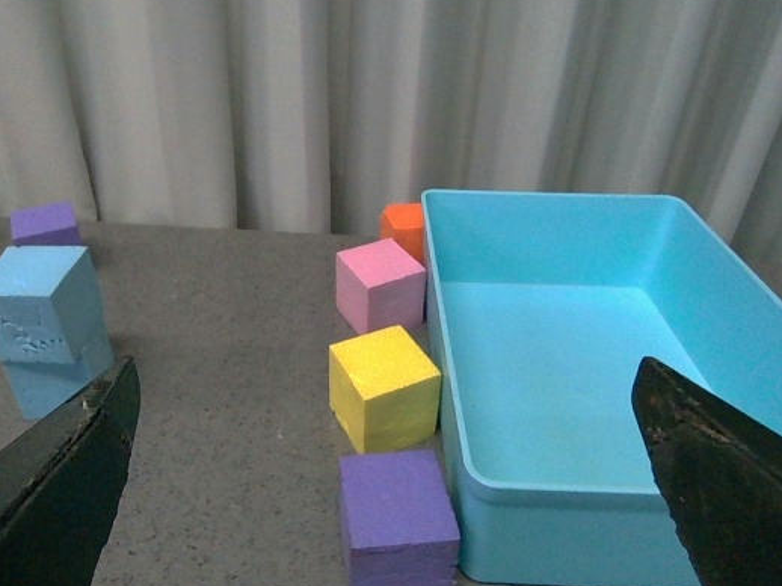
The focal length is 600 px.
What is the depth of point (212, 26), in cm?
60.6
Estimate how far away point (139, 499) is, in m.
0.399
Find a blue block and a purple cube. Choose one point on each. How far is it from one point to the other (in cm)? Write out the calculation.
Blue block: at (38, 305), depth ≈ 39.1 cm
Purple cube: at (400, 529), depth ≈ 31.6 cm
Offset in the image plane ≈ 25.3 cm
Depth offset = 39.1 - 31.6 = 7.5 cm
Distance = √(offset in the image plane² + depth offset²) = √(25.3² + 7.5²) = 26.4 cm
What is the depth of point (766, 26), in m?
0.574
